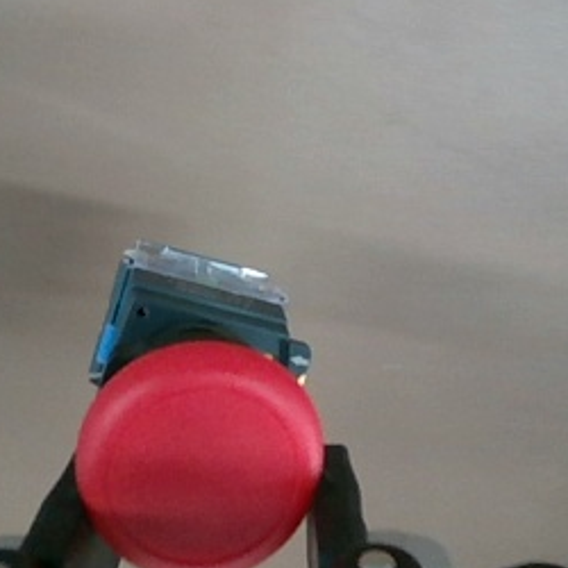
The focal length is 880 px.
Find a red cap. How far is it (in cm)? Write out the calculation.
Position in the image: (201, 444)
Endpoints: (84, 421), (312, 498)
Apparent size = √((312 − 84)² + (498 − 421)²) = 241 px
True size ≈ 3.8 cm
Depth = focal length × true size ÷ apparent size = 880 × 3.8 ÷ 241 = 13.9 cm
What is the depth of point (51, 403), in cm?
29.3
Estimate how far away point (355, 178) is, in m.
0.29
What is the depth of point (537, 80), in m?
0.29
